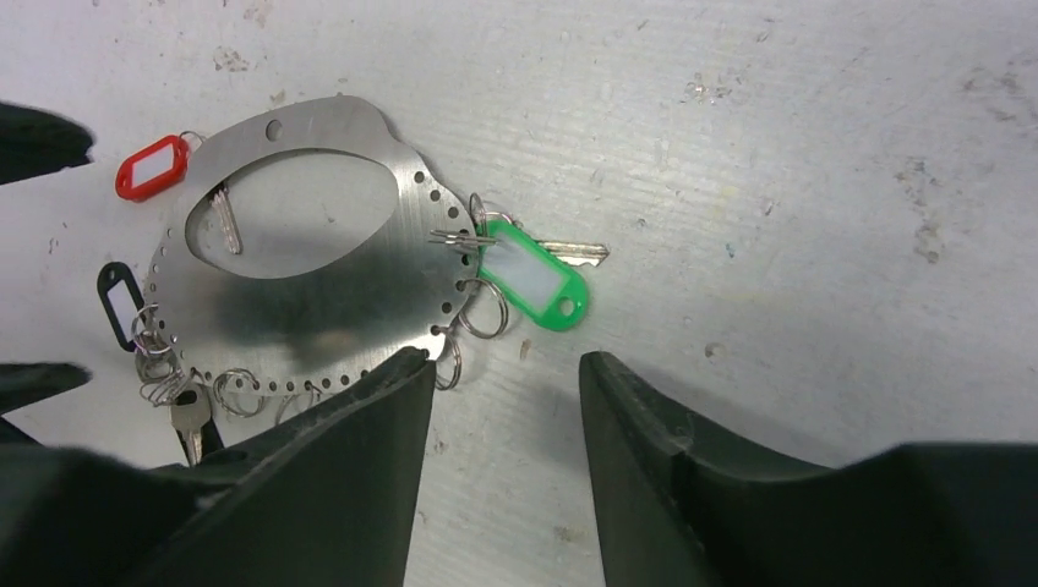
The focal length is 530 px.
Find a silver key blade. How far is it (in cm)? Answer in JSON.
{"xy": [578, 253], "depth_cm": 18.0}
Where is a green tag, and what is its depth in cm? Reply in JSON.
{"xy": [542, 286], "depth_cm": 18.3}
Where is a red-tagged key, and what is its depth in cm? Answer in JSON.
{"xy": [153, 170], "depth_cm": 25.2}
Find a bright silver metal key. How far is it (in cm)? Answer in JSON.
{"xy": [189, 410], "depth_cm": 24.9}
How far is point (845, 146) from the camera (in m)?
0.15
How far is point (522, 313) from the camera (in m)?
0.19
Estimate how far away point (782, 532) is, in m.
0.04
